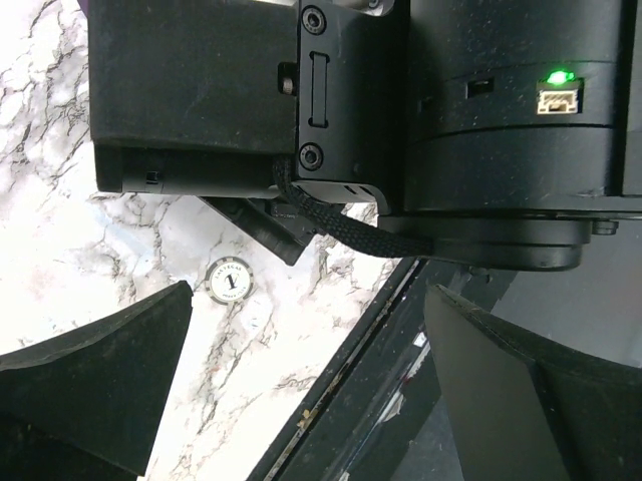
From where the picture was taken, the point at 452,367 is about 11.9 centimetres away.
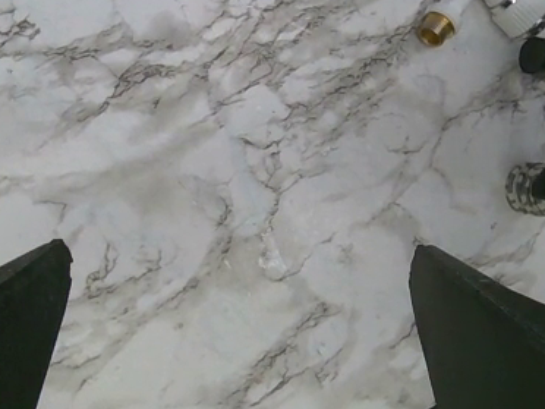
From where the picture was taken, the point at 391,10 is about 41.0 centimetres away.
